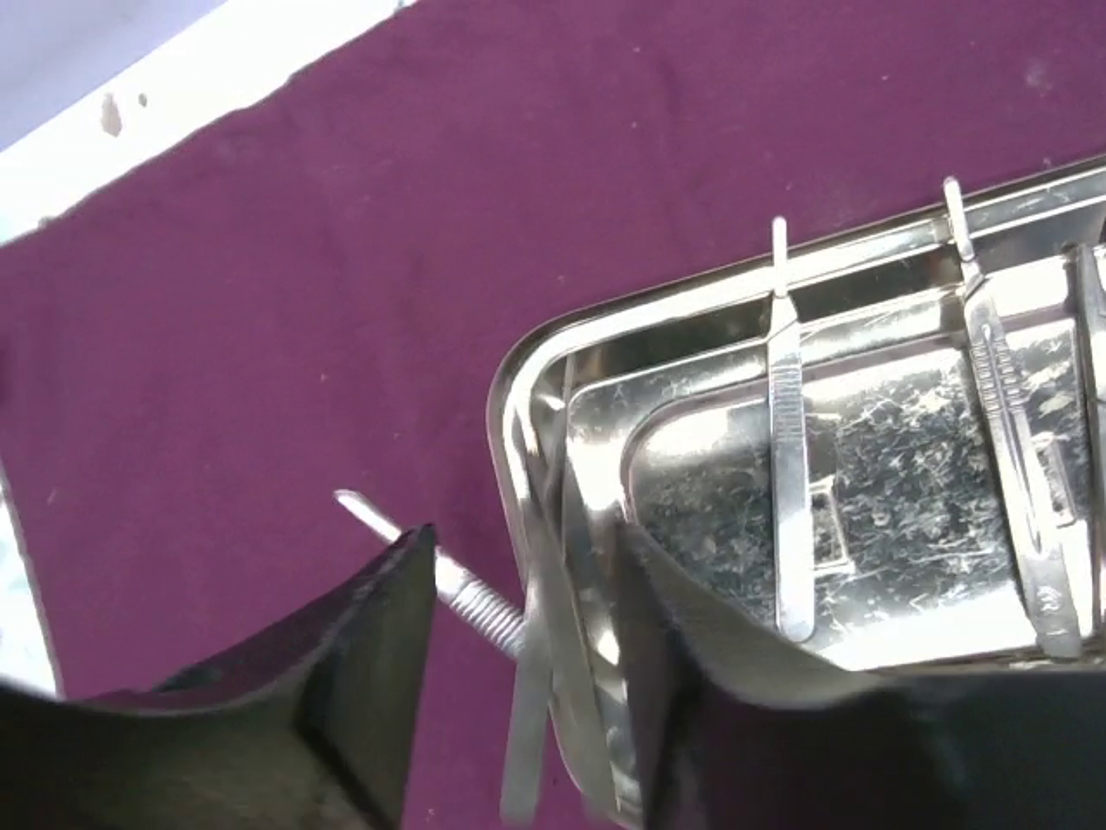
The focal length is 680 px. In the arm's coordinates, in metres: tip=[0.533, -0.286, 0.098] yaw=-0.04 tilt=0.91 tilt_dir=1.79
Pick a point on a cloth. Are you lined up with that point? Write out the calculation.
Cloth: pixel (273, 320)
Going straight down, the gripper lands at: (606, 502)
Offset right in the image ≈ -0.131 m
Offset up in the image ≈ 0.065 m
Image right, in the arm's axes = (cos(yaw), sin(yaw)) = (cos(-0.04), sin(-0.04)) = (0.999, -0.040)
Image up, in the arm's axes = (-sin(yaw), cos(yaw)) = (0.040, 0.999)
Move = offset right · image right + offset up · image up = -0.131 · (0.999, -0.040) + 0.065 · (0.040, 0.999) = (-0.128, 0.070) m
Goal = tip + move = (0.533, -0.286) + (-0.128, 0.070) = (0.405, -0.216) m
Length of the move = √((-0.128)² + 0.070²) = 0.146 m
Lined up (within 0.02 m)? 0.146 ≥ 0.02, so no
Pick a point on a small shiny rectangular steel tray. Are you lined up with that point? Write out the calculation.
Small shiny rectangular steel tray: pixel (628, 410)
Going straight down, the gripper lands at: (606, 502)
Offset right in the image ≈ 0.007 m
Offset up in the image ≈ 0.029 m
Image right, in the arm's axes = (cos(yaw), sin(yaw)) = (cos(-0.04), sin(-0.04)) = (0.999, -0.040)
Image up, in the arm's axes = (-sin(yaw), cos(yaw)) = (0.040, 0.999)
Move = offset right · image right + offset up · image up = 0.007 · (0.999, -0.040) + 0.029 · (0.040, 0.999) = (0.008, 0.029) m
Goal = tip + move = (0.533, -0.286) + (0.008, 0.029) = (0.541, -0.257) m
Length of the move = √(0.008² + 0.029²) = 0.030 m
Lined up (within 0.02 m)? 0.030 ≥ 0.02, so no
